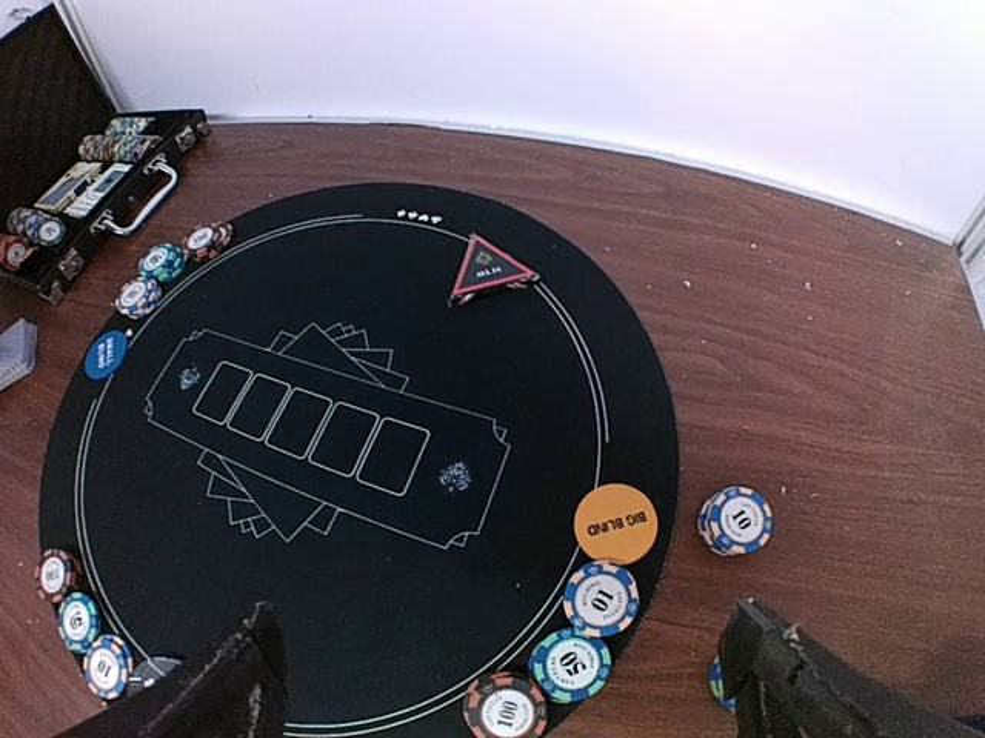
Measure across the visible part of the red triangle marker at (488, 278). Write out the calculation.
Actual size ≈ 4.5 cm
Edge pixels: (460, 268), (518, 289)
Size in pixels = √((518 − 460)² + (289 − 268)²) = 62 px
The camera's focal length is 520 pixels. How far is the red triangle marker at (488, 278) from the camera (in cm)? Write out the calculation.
Depth = focal length × actual size ÷ size in pixels = 520 × 4.5 ÷ 62 = 37.7 cm
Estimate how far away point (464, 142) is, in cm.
49.1
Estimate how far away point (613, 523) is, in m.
0.28
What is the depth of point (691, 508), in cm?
29.2
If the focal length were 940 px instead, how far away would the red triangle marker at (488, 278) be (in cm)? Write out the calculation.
Depth = focal length × actual size ÷ size in pixels = 940 × 4.5 ÷ 62 = 68.2 cm
